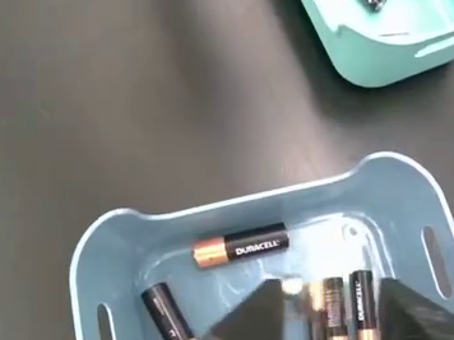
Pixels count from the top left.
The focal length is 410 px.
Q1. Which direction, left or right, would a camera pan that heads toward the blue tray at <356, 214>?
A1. Right

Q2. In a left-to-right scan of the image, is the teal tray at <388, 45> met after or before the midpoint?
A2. After

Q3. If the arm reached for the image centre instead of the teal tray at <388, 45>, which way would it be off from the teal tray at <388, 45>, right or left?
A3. Left

